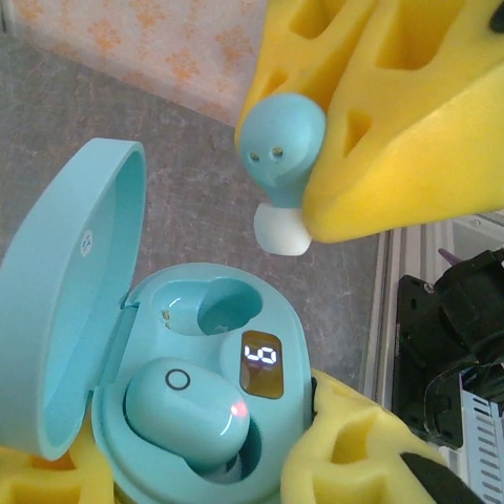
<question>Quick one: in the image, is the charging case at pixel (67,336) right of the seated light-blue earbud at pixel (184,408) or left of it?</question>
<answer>left</answer>
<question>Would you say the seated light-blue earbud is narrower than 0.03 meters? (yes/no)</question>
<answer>yes</answer>
